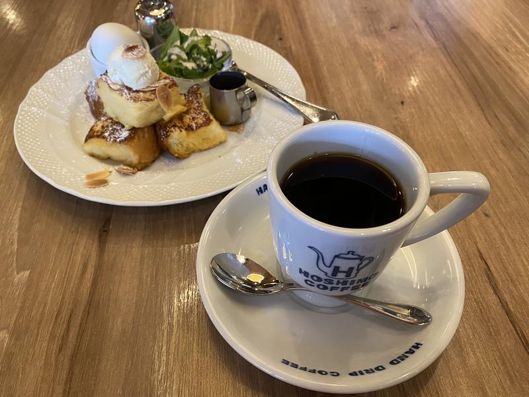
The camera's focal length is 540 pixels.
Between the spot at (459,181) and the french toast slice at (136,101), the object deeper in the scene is the french toast slice at (136,101).
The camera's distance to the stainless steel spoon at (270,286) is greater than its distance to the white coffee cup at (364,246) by 0.044 m.
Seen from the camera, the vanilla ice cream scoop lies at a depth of 0.404 m.
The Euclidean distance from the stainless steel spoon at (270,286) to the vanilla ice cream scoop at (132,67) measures 0.205 m.
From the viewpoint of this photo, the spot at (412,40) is 0.510 m away.
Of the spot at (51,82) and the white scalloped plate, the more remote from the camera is the spot at (51,82).
